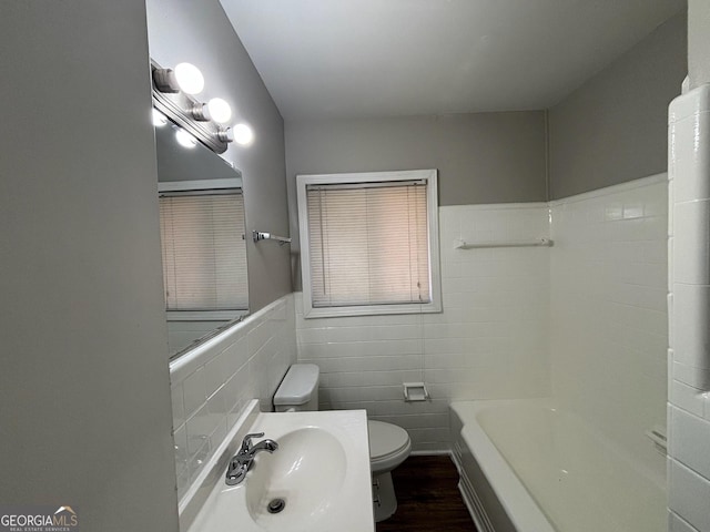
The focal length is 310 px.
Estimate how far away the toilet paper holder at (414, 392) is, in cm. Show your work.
Opposite edges: (403, 392), (428, 392)
Actual span ≈ 18.2 cm
Span in the image = 428 - 403 = 25 px
Distance from the camera = focal length · actual span / span in the image = 310 · 18.2 / 25 = 225.7 cm
